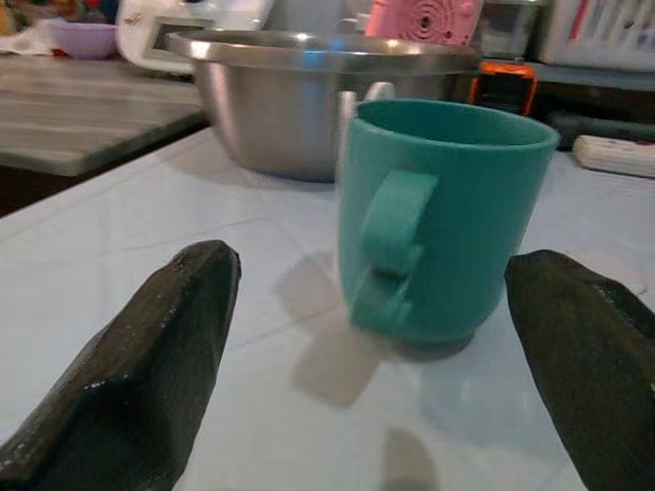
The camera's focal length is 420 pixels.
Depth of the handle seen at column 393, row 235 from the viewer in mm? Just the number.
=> 123
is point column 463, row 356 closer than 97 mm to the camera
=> No
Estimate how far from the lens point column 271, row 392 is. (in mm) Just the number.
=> 158
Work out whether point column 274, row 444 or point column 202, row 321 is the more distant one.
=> point column 274, row 444
